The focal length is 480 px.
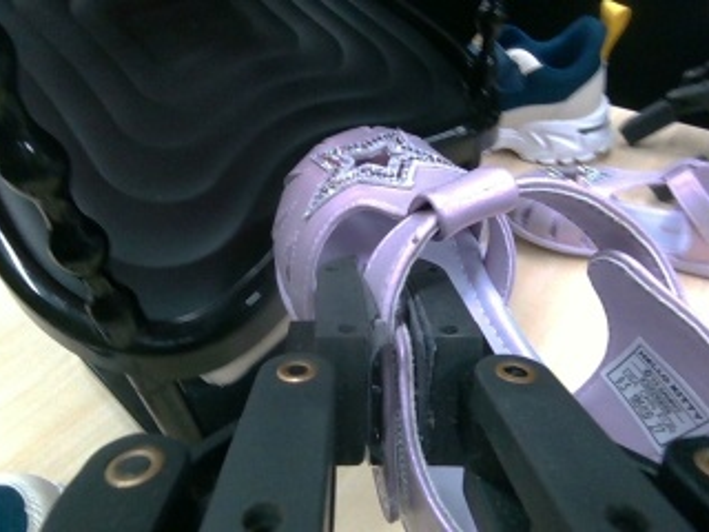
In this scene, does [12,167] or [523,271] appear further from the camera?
[523,271]

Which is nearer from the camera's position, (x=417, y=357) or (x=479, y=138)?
(x=417, y=357)

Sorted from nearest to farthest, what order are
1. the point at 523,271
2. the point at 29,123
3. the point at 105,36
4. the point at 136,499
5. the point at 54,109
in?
the point at 136,499 < the point at 29,123 < the point at 54,109 < the point at 105,36 < the point at 523,271

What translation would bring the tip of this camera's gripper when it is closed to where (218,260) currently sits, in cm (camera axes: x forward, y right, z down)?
(8.1, -6.0, -1.0)

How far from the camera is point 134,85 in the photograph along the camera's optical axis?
0.729 feet

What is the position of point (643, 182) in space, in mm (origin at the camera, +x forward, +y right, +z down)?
(352, 206, -59)

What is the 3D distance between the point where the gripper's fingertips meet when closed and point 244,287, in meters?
0.076

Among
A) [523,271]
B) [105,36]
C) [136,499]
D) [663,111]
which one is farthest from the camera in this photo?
[663,111]

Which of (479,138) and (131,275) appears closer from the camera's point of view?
(131,275)

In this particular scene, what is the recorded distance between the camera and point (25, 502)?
18.2 cm

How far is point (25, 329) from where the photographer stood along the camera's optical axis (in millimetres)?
298

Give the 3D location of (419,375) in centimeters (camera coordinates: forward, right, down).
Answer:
(8.5, 1.1, 1.9)

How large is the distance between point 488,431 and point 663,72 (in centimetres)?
61.3

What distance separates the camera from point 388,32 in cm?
30.4

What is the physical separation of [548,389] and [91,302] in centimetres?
13.7

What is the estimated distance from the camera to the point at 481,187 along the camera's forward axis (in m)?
0.107

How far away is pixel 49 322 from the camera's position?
6.30 inches

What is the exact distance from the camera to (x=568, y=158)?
417 mm

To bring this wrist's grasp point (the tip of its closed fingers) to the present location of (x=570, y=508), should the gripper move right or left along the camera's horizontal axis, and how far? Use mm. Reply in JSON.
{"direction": "right", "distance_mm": 18}

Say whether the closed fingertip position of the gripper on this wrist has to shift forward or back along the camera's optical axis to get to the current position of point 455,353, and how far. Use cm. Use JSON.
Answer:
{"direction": "back", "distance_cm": 3.3}

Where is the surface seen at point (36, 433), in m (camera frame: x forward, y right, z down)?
(0.249, -0.172, 0.090)

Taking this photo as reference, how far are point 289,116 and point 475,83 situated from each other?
0.120 meters

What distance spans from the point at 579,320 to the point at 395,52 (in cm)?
20.1

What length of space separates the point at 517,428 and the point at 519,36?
1.410 ft

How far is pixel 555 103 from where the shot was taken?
39.1cm

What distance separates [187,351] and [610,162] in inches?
15.78

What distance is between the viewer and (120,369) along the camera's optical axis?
16.6 centimetres
